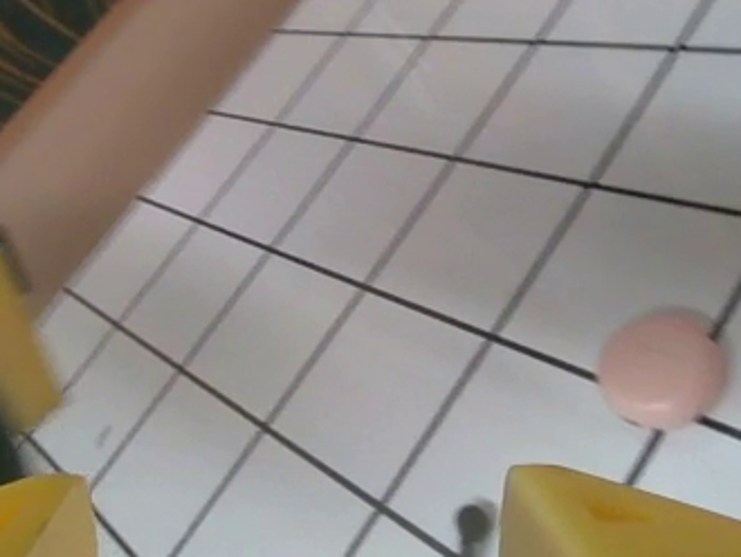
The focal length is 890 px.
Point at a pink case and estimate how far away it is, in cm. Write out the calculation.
Position in the image: (661, 367)
Opposite edges: (605, 399), (720, 342)
Size in the image = sqrt((720 - 605)^2 + (399 - 342)^2) = 128 px
Physical size: about 5.1 cm
Distance = focal length * physical size / size in the image = 890 * 5.1 / 128 = 35.5 cm
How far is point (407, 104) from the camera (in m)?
0.623
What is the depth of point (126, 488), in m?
0.539
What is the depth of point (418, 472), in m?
0.421
